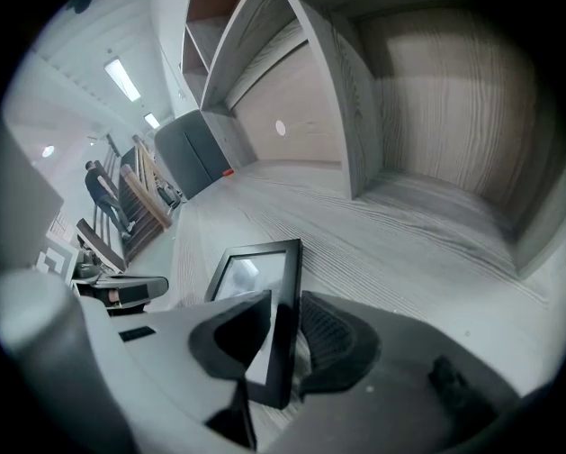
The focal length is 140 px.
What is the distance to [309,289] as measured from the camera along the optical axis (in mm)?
122

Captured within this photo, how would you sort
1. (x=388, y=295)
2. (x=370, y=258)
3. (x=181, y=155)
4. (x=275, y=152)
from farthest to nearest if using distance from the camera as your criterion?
1. (x=181, y=155)
2. (x=275, y=152)
3. (x=370, y=258)
4. (x=388, y=295)

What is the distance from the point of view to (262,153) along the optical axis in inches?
22.89

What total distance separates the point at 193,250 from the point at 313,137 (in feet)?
1.286

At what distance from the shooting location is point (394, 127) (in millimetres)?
156

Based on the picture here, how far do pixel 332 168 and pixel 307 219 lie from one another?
0.565 feet

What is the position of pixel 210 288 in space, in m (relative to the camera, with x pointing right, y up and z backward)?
(-0.091, -0.077, -0.151)

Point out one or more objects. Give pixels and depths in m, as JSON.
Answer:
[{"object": "counter", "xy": [401, 237], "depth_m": 0.119}]

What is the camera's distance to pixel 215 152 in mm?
669

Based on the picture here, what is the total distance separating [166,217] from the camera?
200.2cm

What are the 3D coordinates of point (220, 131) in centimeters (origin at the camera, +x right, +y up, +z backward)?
(-29.0, 44.2, -52.4)

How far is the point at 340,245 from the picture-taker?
14.5 centimetres

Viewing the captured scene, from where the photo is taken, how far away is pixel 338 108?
0.363 feet

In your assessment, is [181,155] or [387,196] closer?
[387,196]

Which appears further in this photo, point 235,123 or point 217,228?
point 235,123

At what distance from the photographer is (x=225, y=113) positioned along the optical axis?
19.46 inches

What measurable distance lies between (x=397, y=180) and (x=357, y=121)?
0.410ft

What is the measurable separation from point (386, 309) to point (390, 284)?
0.075ft
